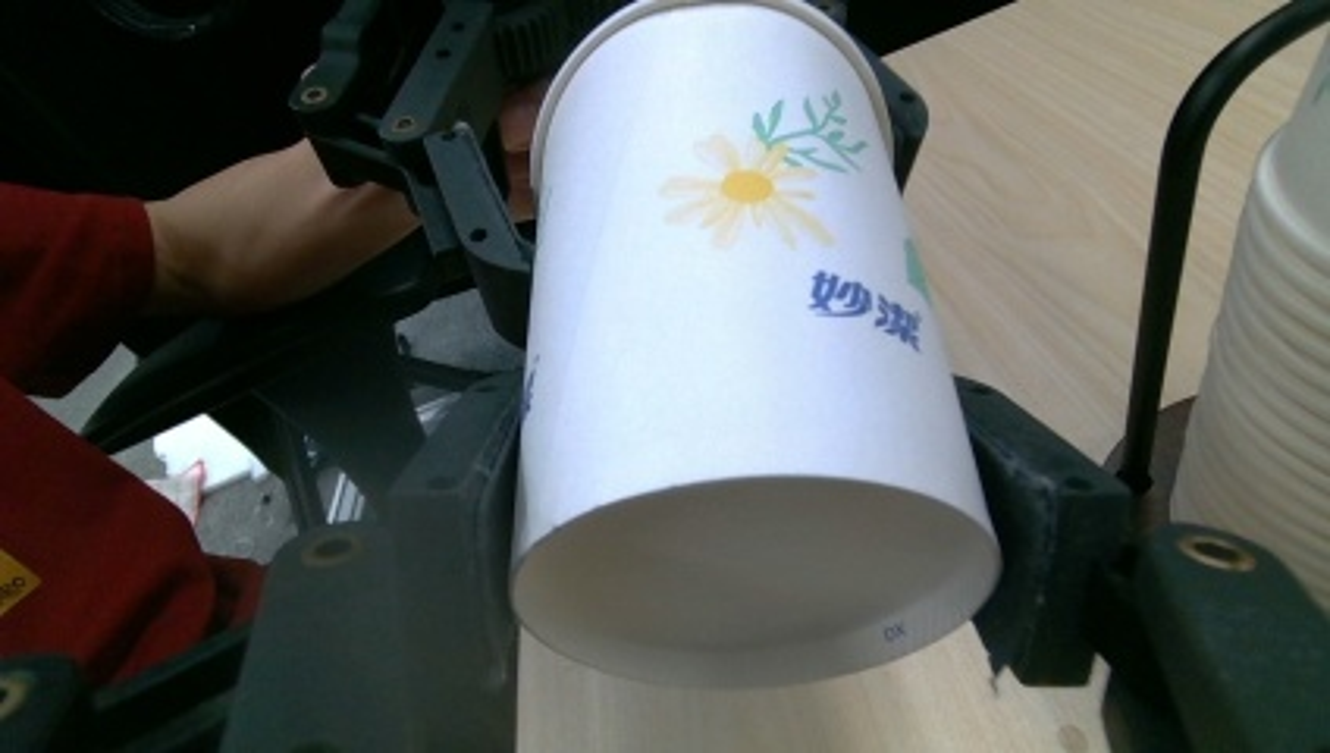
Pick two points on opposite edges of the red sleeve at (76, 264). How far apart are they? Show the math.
Physical size ≈ 9.9 cm
Edges: (76, 196), (76, 381)
Size in the image = 381 - 196 = 185 px
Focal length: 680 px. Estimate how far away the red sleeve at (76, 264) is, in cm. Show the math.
Distance = focal length · physical size / size in the image = 680 · 9.9 / 185 = 36.4 cm
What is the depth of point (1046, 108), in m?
0.35
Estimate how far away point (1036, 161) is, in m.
0.32
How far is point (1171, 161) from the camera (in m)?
0.13
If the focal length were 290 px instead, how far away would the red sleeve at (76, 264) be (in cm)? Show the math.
Distance = focal length · physical size / size in the image = 290 · 9.9 / 185 = 15.5 cm
